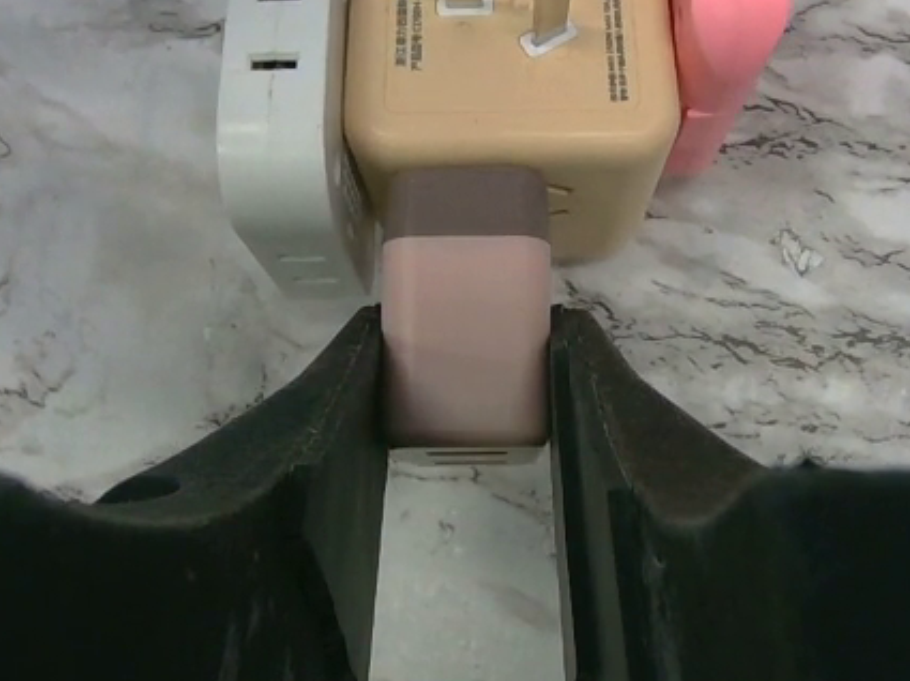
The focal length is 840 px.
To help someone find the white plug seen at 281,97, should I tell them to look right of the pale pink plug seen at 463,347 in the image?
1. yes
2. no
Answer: 2
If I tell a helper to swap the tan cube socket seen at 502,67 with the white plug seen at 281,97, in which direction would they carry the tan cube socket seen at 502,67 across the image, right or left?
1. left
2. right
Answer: 1
